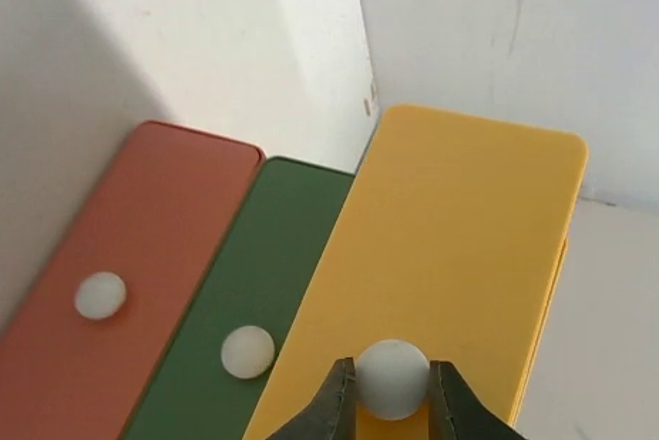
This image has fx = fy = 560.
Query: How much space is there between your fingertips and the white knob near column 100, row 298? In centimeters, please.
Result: 15.4 cm
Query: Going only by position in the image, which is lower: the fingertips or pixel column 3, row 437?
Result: pixel column 3, row 437
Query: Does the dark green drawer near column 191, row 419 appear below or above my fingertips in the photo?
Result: below
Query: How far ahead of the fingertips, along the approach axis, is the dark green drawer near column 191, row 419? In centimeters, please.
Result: 2.6 cm
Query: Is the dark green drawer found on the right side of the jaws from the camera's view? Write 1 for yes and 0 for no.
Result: 0
